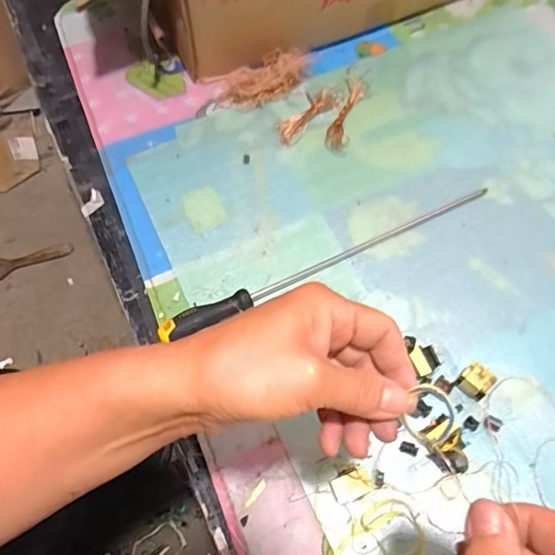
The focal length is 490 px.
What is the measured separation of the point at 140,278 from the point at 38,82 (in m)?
0.36

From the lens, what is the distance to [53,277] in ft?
2.85

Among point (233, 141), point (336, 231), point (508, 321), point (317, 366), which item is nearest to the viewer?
point (317, 366)

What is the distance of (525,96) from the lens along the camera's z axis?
2.079 feet

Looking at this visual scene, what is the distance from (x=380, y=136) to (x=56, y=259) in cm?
60.3

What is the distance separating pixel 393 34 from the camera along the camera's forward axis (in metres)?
0.72

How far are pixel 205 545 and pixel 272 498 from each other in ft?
1.03

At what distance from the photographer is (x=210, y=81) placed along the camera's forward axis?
2.185ft

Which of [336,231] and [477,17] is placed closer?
[336,231]

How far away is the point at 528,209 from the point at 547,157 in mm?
88

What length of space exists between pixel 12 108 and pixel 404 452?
1057 millimetres

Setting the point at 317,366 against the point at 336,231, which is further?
the point at 336,231

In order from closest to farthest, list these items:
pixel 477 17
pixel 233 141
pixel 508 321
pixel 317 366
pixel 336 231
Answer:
pixel 317 366
pixel 508 321
pixel 336 231
pixel 233 141
pixel 477 17

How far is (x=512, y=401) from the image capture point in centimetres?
45.2

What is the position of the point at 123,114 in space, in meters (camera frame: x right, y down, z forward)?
(-0.201, -0.213, 0.643)

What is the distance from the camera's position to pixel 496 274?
1.685ft

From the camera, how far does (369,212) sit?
0.56m

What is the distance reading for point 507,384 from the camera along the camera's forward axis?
45.8cm

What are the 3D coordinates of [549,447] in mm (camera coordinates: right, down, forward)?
(238, 149, 430)

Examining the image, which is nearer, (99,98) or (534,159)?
(534,159)

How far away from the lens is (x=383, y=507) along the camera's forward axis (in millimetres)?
409

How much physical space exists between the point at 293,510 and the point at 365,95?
495 millimetres

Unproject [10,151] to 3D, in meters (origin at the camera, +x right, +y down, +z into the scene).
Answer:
(-0.532, -0.251, 0.981)
